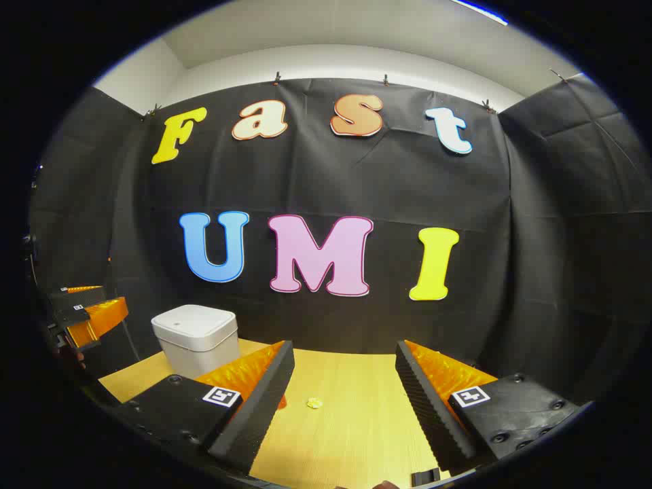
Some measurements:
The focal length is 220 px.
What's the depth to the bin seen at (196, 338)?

The depth is 412 millimetres.

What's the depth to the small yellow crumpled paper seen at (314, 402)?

The depth is 507 millimetres.

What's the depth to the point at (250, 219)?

The depth is 784 millimetres.

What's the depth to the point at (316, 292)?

The depth is 806 millimetres.

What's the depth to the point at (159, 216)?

The depth is 760 millimetres.

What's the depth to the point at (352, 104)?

The depth is 681 millimetres.

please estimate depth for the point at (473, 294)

The camera is 737 millimetres from the point at (473, 294).

